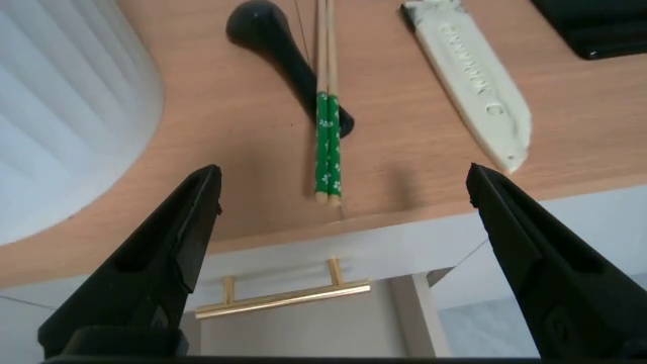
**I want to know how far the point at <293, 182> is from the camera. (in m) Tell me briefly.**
Around 0.201 meters.

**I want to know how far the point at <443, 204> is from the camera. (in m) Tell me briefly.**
Around 0.191 meters.

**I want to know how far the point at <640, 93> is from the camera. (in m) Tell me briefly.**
Around 0.238 meters.

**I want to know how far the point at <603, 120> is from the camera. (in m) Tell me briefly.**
Around 0.223 meters.

